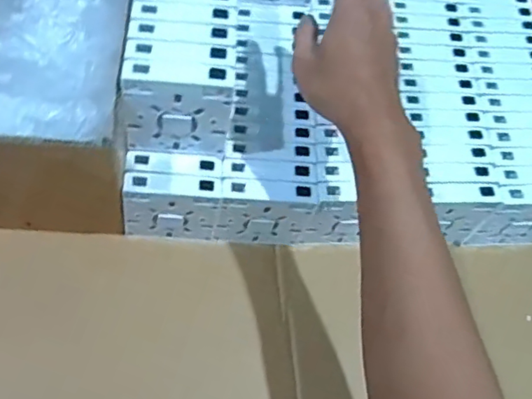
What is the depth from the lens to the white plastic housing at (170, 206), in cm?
49.9
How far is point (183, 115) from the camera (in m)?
0.434
